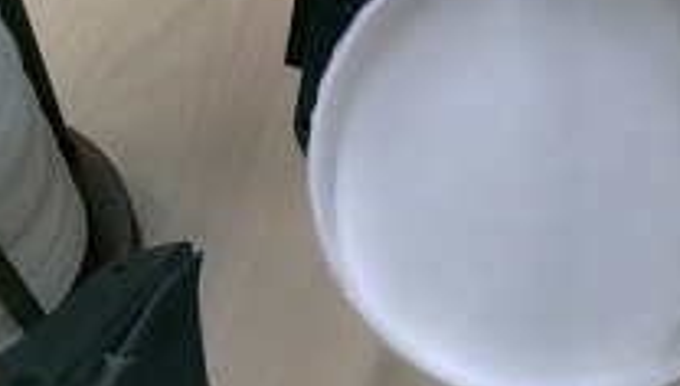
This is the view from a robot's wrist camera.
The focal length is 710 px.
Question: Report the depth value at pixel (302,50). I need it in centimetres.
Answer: 13.9 centimetres

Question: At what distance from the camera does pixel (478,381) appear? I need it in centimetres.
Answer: 8.4 centimetres

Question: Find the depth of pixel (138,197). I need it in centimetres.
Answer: 23.8 centimetres

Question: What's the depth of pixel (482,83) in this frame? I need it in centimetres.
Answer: 8.6 centimetres

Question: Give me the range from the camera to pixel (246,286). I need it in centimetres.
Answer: 22.1 centimetres

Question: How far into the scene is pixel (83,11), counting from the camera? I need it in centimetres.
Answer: 28.8 centimetres

